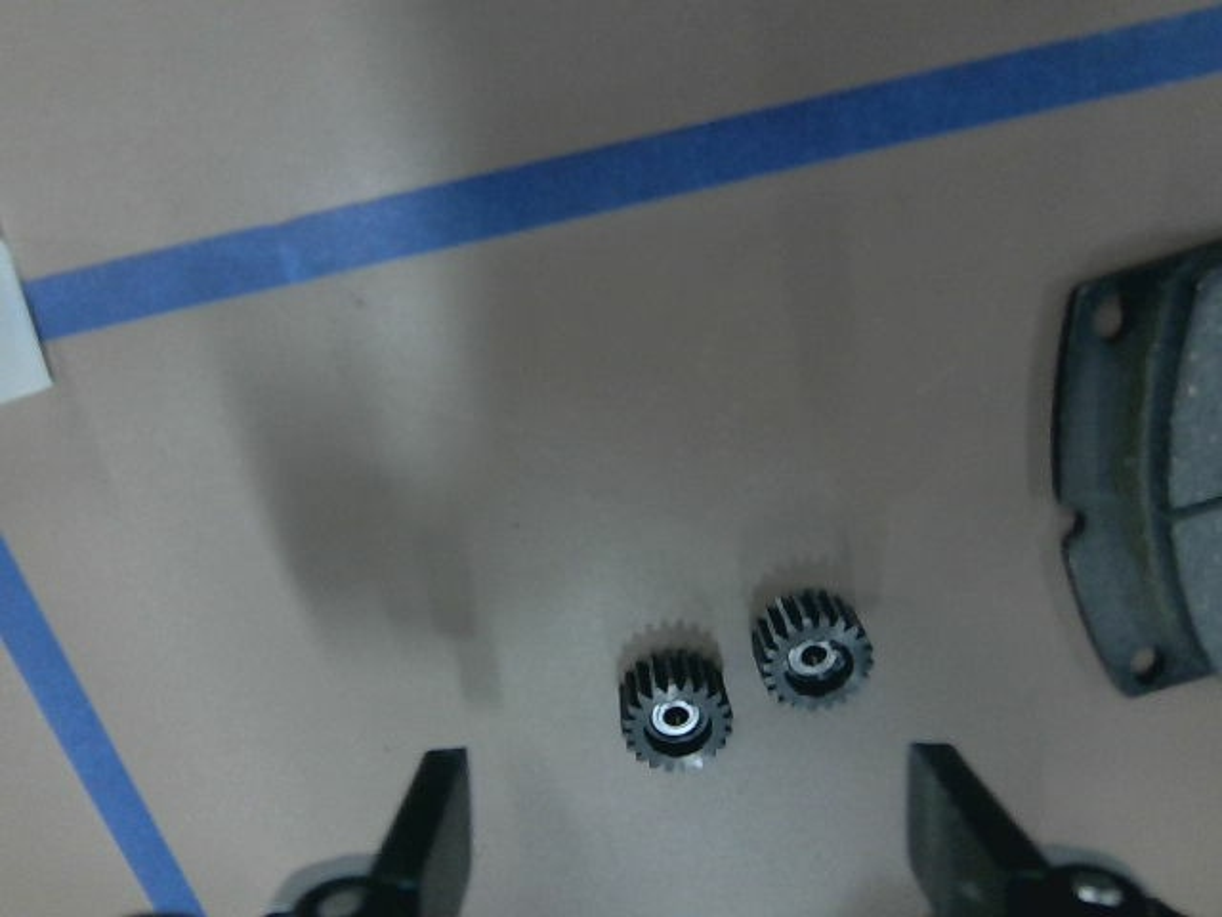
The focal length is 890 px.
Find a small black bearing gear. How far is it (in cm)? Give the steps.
Position in the image: (676, 715)
Endpoints: (676, 650), (676, 768)
Span in the image = 768 − 650 = 118 px
True span ≈ 2.3 cm
Distance = focal length × true span ÷ span in the image = 890 × 2.3 ÷ 118 = 17.3 cm
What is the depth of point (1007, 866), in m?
0.113
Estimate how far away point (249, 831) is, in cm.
18.6
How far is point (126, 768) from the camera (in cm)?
17.8
